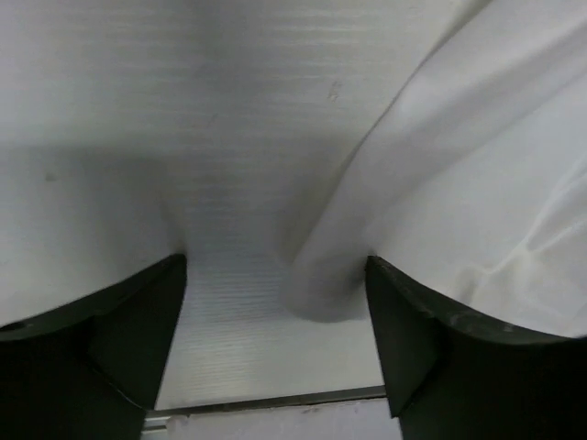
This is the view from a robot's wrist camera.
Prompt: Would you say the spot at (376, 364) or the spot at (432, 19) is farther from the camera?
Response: the spot at (376, 364)

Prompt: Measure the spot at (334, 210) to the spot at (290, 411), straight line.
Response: approximately 0.165 m

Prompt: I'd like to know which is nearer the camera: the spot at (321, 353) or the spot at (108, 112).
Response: the spot at (108, 112)

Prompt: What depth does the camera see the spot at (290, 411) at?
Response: approximately 0.242 m

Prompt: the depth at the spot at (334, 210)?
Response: approximately 0.144 m

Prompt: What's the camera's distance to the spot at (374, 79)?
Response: approximately 0.114 m

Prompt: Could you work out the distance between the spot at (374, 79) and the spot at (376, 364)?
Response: approximately 0.179 m

